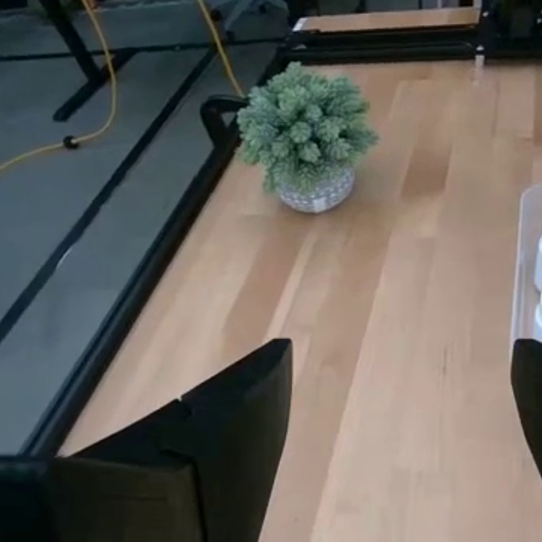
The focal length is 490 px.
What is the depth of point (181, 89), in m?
2.894
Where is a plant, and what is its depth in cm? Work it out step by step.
Position in the image: (307, 134)
Endpoints: (250, 163), (358, 89)
Apparent size = √((358 - 250)² + (163 - 89)²) = 131 px
Real size ≈ 14.0 cm
Depth = focal length × real size / apparent size = 490 × 14.0 / 131 = 52.4 cm
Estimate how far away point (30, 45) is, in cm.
388.2
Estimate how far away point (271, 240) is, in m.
0.563
